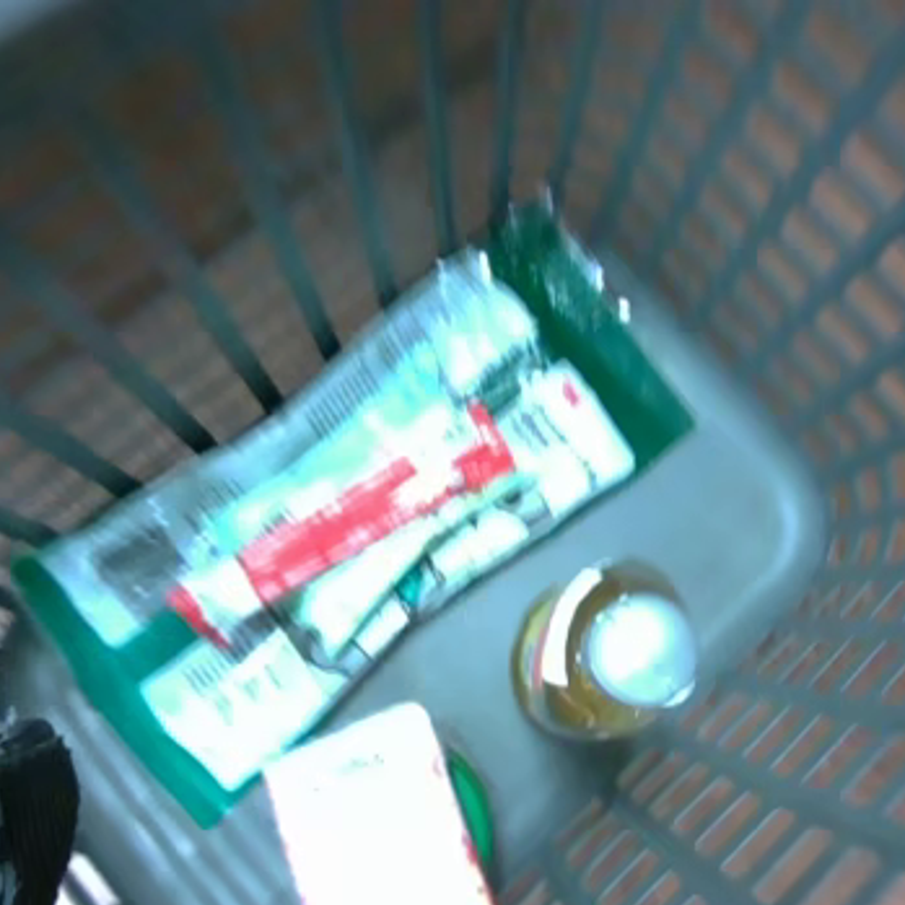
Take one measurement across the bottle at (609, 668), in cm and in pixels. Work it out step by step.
Real span ~ 4.8 cm
Edge pixels: (562, 586), (643, 727)
Span in the image = sqrt((643 - 562)**2 + (727 - 586)**2) = 163 px
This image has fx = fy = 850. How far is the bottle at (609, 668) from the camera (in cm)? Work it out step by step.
Depth = focal length * real span / span in the image = 850 * 4.8 / 163 = 25.0 cm
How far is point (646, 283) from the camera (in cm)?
40.5
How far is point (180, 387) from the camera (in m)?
0.319
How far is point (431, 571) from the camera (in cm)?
36.6
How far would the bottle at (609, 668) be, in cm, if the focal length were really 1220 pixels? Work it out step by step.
Depth = focal length * real span / span in the image = 1220 * 4.8 / 163 = 35.9 cm
